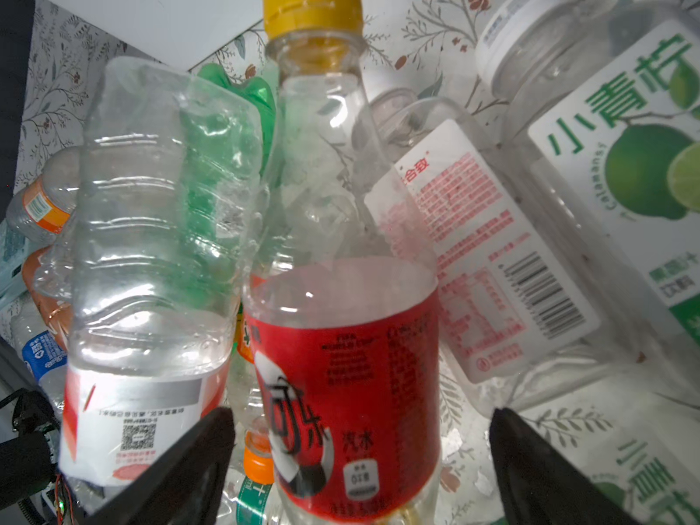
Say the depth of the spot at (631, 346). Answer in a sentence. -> The camera sees the spot at (631, 346) at a depth of 9.7 cm.
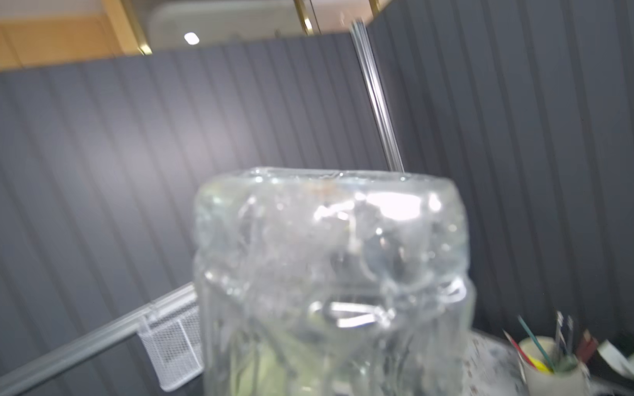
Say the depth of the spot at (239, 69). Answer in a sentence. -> The camera sees the spot at (239, 69) at a depth of 64.0 cm.
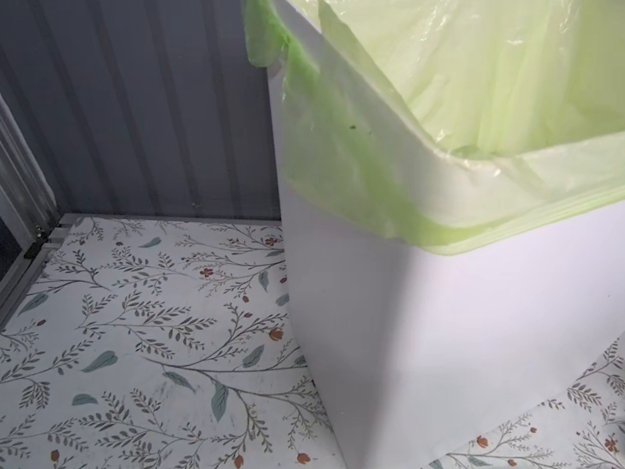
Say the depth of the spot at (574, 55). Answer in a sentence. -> The camera sees the spot at (574, 55) at a depth of 33.1 cm.
